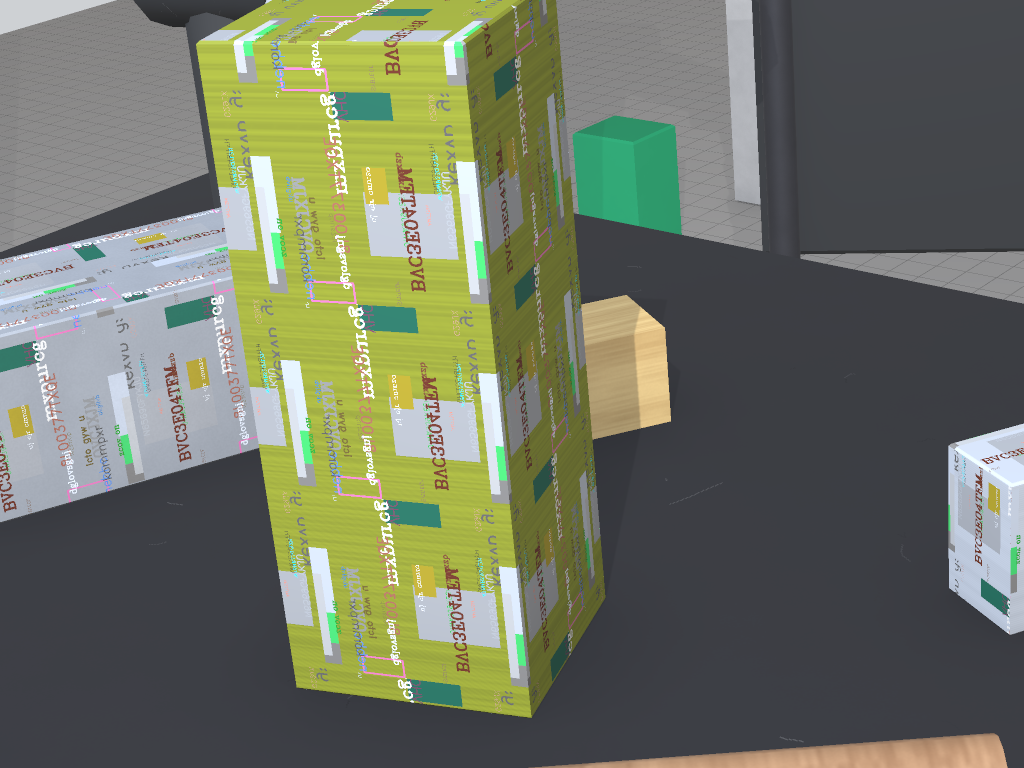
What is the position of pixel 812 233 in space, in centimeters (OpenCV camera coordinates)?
(27.0, -13.5, 181.8)

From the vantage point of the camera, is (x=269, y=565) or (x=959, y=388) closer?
(x=269, y=565)

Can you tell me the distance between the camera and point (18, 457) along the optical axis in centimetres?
70.8

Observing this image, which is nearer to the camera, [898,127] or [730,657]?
[730,657]

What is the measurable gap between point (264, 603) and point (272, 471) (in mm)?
92

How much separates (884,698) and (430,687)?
12.8 cm

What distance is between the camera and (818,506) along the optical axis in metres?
0.67

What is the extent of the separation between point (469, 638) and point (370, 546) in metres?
0.04

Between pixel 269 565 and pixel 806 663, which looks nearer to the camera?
pixel 806 663

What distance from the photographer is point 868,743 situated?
1.655ft

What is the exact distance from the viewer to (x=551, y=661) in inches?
22.95

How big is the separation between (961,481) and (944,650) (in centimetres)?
4.9

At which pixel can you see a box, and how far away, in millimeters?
[412, 339], 532 millimeters

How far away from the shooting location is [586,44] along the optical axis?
4816mm

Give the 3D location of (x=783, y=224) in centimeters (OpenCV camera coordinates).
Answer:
(24.2, -14.2, 180.7)

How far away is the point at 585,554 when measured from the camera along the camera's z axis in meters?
0.61

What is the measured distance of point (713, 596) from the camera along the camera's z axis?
62.4 cm

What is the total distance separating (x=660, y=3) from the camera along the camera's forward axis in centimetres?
511.9
